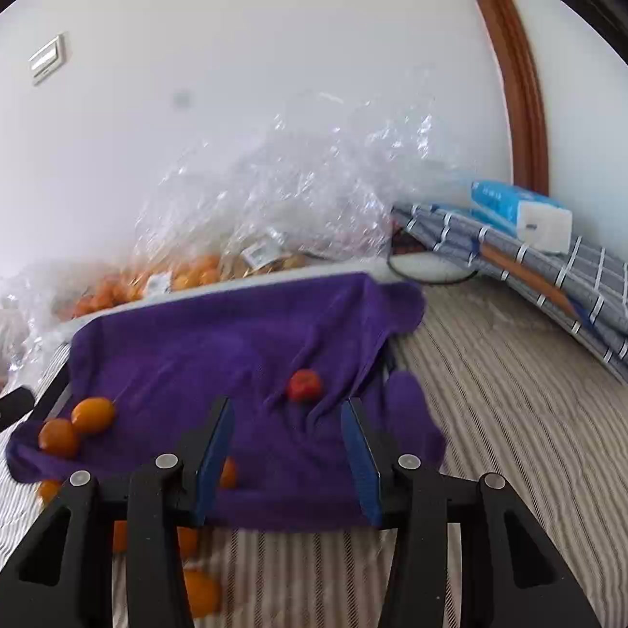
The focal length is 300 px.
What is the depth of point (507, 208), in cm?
25.1
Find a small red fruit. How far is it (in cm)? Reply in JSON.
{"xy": [304, 385], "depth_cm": 19.6}
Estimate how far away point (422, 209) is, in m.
0.28
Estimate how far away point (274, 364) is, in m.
0.23
